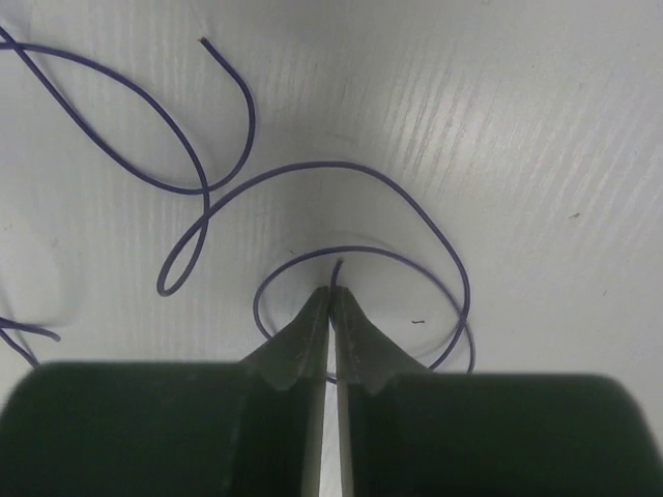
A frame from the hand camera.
When you look at this picture and think about how far things are from the camera, which would you say is nearer, pixel (212, 30) or pixel (447, 226)?
Answer:
pixel (212, 30)
When you look at this picture and think about how far things are from the camera, which would you say is nearer, pixel (508, 106) or pixel (293, 305)?
Answer:
pixel (508, 106)
In three-dimensional space, how far apart are pixel (212, 30) and pixel (498, 45), in cm? Number only.
Answer:
8.5
How far away from the viewer does pixel (171, 157) sit, in cm? Number only.
Answer:
13.3
What's the distance from my viewpoint to pixel (498, 45), in cm? Number only.
Answer:
11.9
Roughly how far is pixel (558, 37) from pixel (508, 106) in the actual scene, in cm? Number only.
Answer:
2.2
